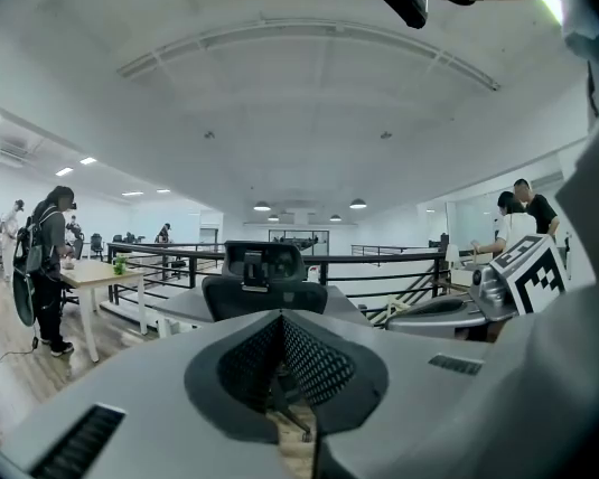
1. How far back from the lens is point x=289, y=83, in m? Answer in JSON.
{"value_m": 1.926}
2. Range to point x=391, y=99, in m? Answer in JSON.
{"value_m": 2.090}
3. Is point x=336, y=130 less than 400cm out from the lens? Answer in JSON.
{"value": true}
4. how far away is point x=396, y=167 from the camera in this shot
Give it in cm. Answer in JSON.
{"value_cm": 393.1}
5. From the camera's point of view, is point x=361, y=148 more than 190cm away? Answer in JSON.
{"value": true}
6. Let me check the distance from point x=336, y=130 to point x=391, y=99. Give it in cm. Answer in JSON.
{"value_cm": 116.9}
